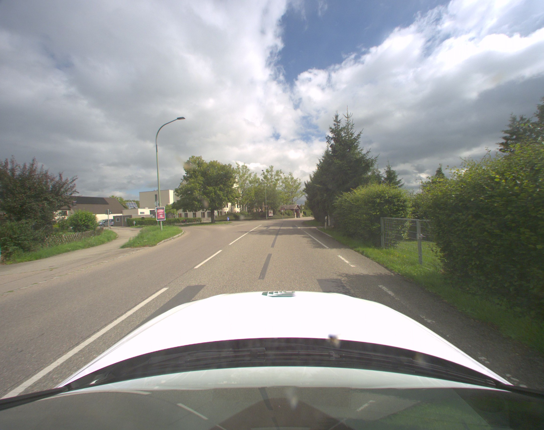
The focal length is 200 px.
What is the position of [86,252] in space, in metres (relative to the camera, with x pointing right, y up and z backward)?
(-9.67, -1.95, -10.40)

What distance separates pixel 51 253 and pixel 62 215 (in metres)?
2.26

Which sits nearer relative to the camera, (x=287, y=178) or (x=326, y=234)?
(x=326, y=234)

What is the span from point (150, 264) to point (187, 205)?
2868cm

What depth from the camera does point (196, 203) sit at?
3020cm

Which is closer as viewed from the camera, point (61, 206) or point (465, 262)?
point (465, 262)

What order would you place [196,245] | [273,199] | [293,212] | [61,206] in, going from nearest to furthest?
1. [196,245]
2. [61,206]
3. [273,199]
4. [293,212]

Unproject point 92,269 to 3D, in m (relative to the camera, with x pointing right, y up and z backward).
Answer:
(-5.55, -1.66, -6.17)

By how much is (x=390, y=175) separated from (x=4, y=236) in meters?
40.0

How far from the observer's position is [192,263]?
659cm

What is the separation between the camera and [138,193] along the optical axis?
67.6 meters

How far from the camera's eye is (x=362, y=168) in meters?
13.9

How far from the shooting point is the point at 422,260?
239 inches

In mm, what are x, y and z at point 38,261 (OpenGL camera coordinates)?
(-10132, -2022, -8700)

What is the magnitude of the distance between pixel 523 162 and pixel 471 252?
1585 mm

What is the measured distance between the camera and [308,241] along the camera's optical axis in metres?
10.4

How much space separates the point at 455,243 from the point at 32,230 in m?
17.4

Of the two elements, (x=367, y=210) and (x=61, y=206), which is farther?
(x=61, y=206)

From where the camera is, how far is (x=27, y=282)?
5.07 m

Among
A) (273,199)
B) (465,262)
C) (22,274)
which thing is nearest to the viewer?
(465,262)

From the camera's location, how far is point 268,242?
10379mm

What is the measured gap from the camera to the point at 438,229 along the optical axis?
4.32 meters

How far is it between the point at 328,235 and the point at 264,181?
42645mm
